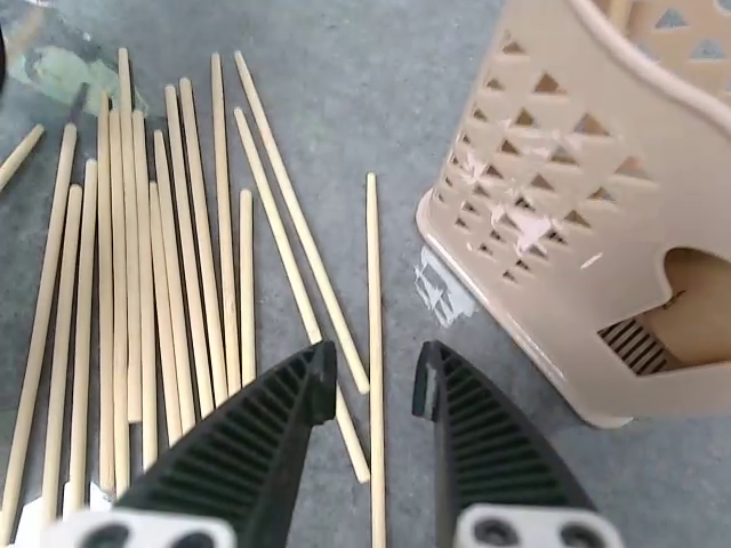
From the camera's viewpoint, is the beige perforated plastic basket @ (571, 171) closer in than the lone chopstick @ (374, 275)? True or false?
True.
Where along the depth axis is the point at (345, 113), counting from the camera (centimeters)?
~28.5 centimeters.
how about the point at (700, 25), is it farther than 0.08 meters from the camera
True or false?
True.
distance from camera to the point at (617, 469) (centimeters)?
~23.8 centimeters.
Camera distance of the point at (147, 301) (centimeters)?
~23.8 centimeters.
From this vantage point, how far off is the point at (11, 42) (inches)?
~11.0 inches.
